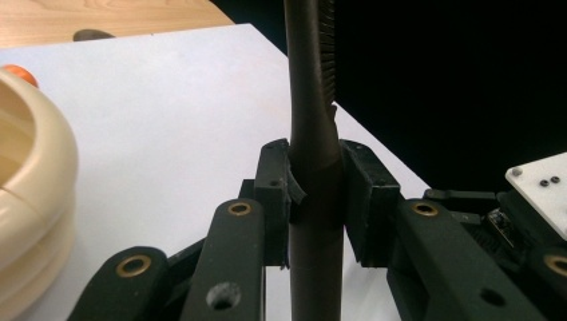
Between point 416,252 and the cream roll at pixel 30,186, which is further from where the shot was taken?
The cream roll at pixel 30,186 is the farther one.

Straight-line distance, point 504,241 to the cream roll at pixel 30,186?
Roughly 28.6 centimeters in a straight line.

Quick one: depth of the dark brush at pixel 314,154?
About 9.2 centimeters from the camera.

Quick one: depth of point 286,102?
Close to 40.1 centimeters.

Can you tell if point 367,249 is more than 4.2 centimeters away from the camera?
Yes

